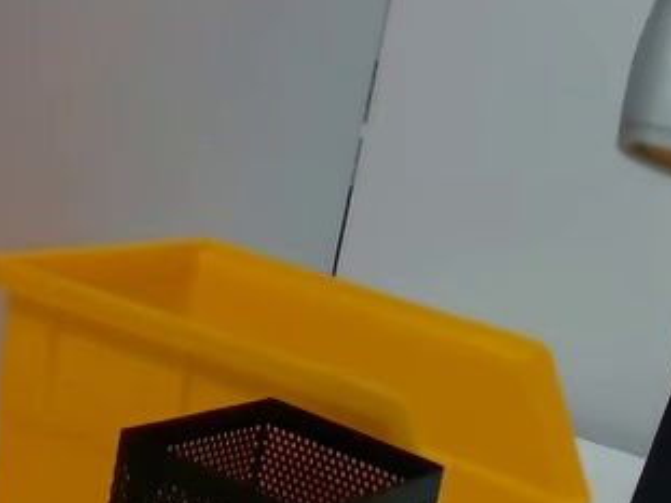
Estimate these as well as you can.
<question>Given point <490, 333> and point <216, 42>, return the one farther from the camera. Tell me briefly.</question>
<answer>That would be point <216, 42>.</answer>
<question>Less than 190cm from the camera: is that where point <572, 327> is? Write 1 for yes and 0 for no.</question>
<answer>1</answer>
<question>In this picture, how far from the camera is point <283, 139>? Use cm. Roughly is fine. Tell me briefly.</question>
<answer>Approximately 80cm.</answer>
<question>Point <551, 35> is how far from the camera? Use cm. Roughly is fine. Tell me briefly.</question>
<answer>Its depth is about 85cm.</answer>
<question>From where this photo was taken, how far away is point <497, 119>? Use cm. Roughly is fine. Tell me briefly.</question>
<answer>Maybe 87cm.</answer>
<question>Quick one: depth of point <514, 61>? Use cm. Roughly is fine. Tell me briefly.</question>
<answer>It's roughly 86cm from the lens.</answer>
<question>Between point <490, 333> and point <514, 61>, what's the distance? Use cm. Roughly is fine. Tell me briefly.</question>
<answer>They're about 35cm apart.</answer>
